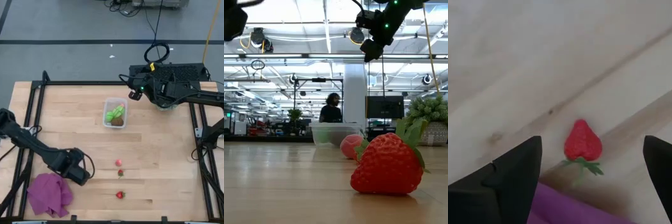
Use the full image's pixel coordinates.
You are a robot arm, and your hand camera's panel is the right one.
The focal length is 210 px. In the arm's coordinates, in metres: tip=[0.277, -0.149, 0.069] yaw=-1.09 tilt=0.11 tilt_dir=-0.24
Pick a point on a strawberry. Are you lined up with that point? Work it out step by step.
Strawberry: at (582, 142)
Going straight down, the gripper lands at: (581, 109)
Offset right in the image ≈ -0.001 m
Offset up in the image ≈ -0.020 m
Image right, in the arm's axes = (cos(yaw), sin(yaw)) = (cos(-1.09), sin(-1.09)) = (0.462, -0.887)
Image up, in the arm's axes = (-sin(yaw), cos(yaw)) = (0.887, 0.462)
Move = offset right × image right + offset up × image up = -0.001 × (0.462, -0.887) + (-0.020) × (0.887, 0.462) = (-0.018, -0.008) m
New position = tip + move = (0.277, -0.149) + (-0.018, -0.008) = (0.259, -0.157) m
Distance to move = √((-0.018)² + (-0.008)²) = 0.01970 m
Lined up (within 0.02 m)? 0.01970 < 0.02, so yes
